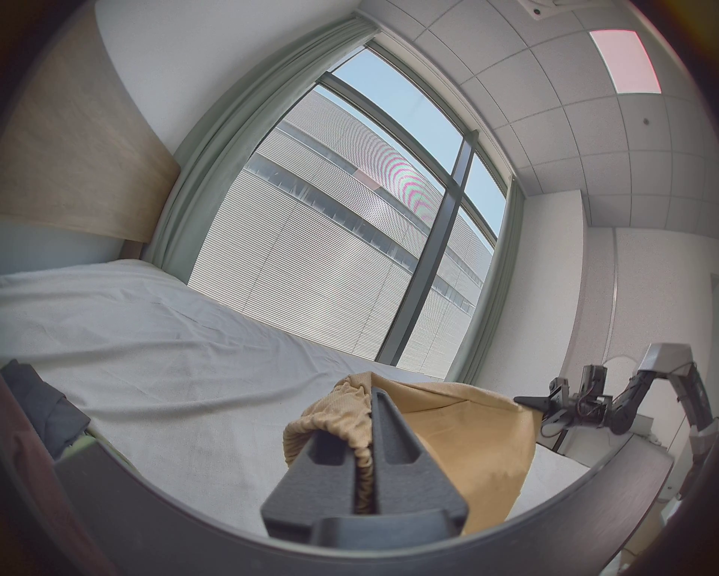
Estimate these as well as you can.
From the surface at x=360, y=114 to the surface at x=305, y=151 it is 56 cm.
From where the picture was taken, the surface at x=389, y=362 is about 132 cm away.
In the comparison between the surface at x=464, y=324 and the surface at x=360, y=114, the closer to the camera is the surface at x=360, y=114.
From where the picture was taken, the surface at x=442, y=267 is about 155 cm away.
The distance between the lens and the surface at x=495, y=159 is 176 cm.
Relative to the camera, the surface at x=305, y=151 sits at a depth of 102 cm.
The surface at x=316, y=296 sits 114 cm from the camera.
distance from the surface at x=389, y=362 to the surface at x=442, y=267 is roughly 88 cm
